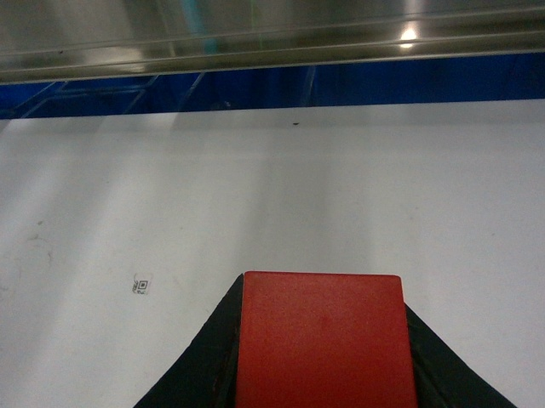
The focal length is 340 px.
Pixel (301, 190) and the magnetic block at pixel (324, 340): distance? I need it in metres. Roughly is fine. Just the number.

0.27

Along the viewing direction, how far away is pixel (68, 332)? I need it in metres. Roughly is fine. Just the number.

0.29

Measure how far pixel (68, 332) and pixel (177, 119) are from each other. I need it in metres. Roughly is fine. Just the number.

0.27

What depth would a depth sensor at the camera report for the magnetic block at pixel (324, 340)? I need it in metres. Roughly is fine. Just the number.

0.07

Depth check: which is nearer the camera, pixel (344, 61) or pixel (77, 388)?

pixel (77, 388)

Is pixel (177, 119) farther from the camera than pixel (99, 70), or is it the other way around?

pixel (177, 119)

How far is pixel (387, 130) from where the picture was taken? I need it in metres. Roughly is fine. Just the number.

0.36

